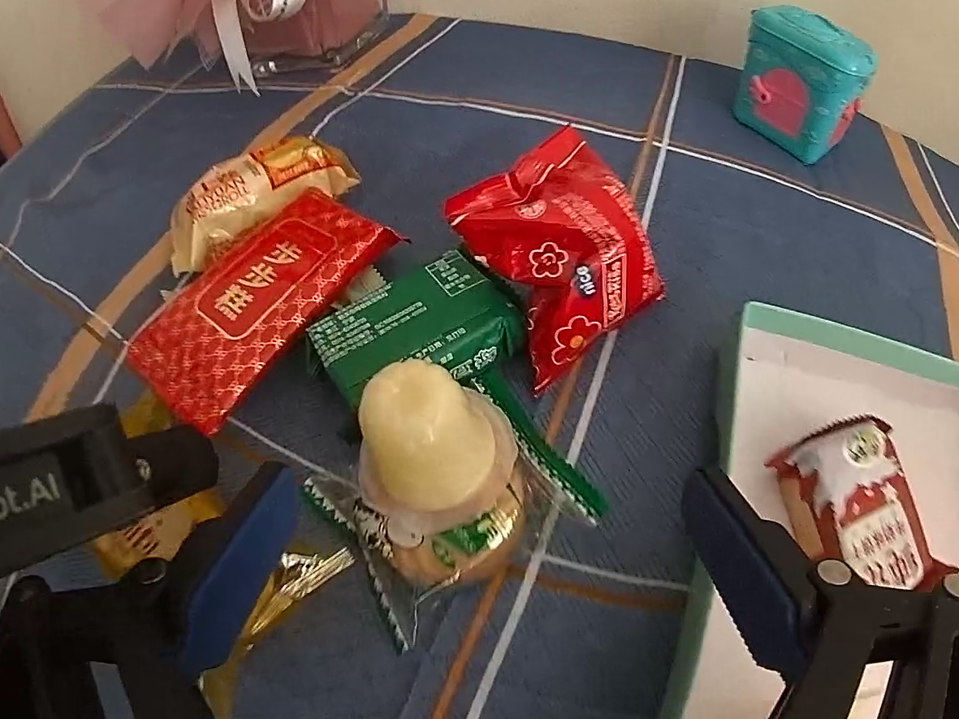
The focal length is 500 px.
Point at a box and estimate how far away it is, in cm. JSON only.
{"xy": [804, 79], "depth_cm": 23.4}
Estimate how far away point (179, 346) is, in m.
0.164
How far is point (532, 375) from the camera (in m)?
0.187
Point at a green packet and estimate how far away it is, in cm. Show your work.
Pixel: (447, 314)
Opposite edges: (333, 381), (503, 291)
Size in the image = √((503 − 333)² + (381 − 291)²) = 192 px
True size ≈ 6.8 cm
Distance = focal length × true size ÷ size in the image = 500 × 6.8 ÷ 192 = 17.7 cm
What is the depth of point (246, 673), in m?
0.121
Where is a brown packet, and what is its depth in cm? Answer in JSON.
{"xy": [240, 192], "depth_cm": 20.6}
